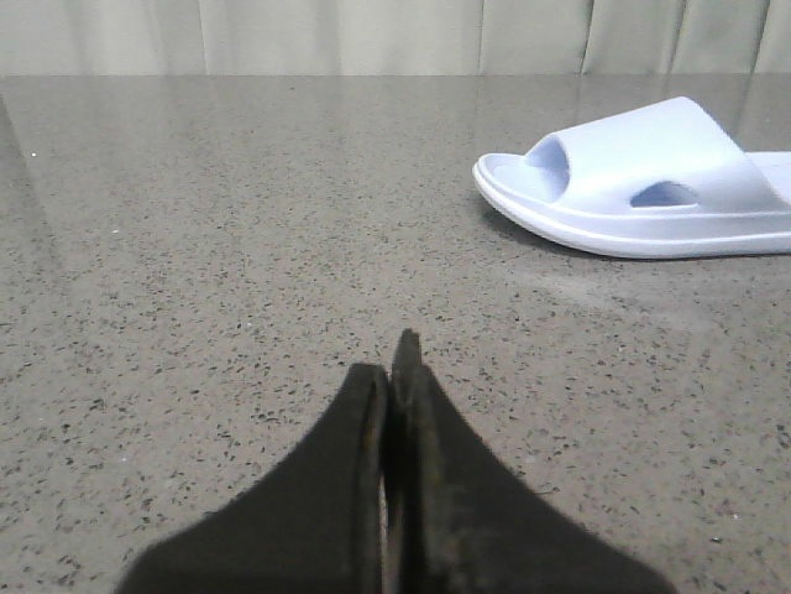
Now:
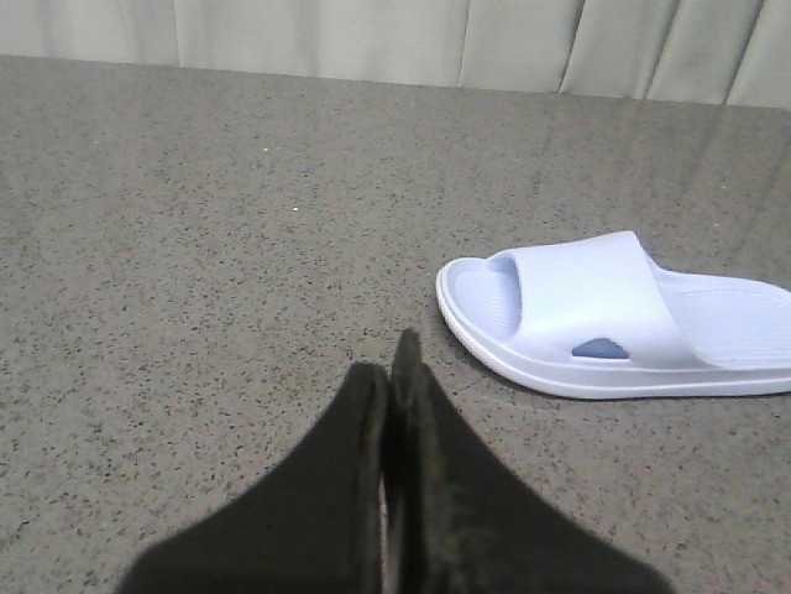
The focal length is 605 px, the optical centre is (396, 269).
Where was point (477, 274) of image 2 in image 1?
[517, 168]
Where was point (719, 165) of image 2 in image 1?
[759, 108]
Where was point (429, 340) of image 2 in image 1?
[471, 230]
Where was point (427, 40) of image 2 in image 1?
[444, 31]
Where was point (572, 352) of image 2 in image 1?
[632, 202]
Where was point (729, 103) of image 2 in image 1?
[758, 71]
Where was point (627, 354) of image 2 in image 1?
[695, 198]
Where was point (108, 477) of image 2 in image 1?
[118, 331]
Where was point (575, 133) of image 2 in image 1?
[603, 96]
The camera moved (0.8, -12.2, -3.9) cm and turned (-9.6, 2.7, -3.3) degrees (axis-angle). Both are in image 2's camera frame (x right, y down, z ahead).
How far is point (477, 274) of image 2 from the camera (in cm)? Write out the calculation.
Same point in image 1: (517, 168)
Lens distortion: small
Without the rotation = (517, 168) rotated by (9.6, -2.7, 3.3) degrees = (501, 68)
Parallax in y = 68 - 274 = -206 px
Pixels from centre = 68 - 269 = -201 px
Depth = (focal length · move down - pixels from centre · move ahead) / parallax = (605 · (-12.2) - (-201) · (-3.9)) / (-206) = (-7381 - 783.9) / (-206) = -8164.9 / (-206) = 39.6 cm
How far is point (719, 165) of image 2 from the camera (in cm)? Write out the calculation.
Same point in image 1: (759, 108)
Lens distortion: small
Without the rotation = (759, 108) rotated by (9.6, -2.7, 3.3) degrees = (752, 21)
Parallax in y = 21 - 165 = -144 px
Pixels from centre = 21 - 269 = -248 px
Depth = (focal length · move down - pixels from centre · move ahead) / parallax = (605 · (-12.2) - (-248) · (-3.9)) / (-144) = (-7381 - 967.2) / (-144) = -8348.2 / (-144) = 58.0 cm
